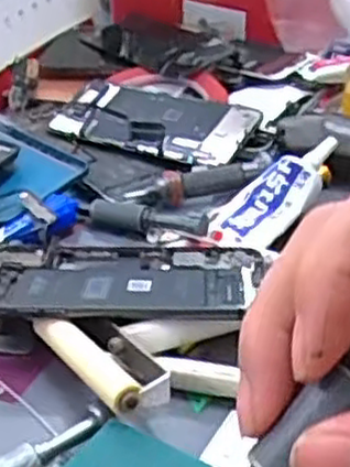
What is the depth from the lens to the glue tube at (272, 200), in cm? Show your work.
Edges: (214, 243), (338, 142)
True size parallel to the image plane: about 9.4 cm
Apparent size = sqrt((338 - 214)^2 + (243 - 142)^2) = 160 px
Focal length: about 820 px
Depth = focal length * true size / apparent size = 820 * 9.4 / 160 = 48.2 cm
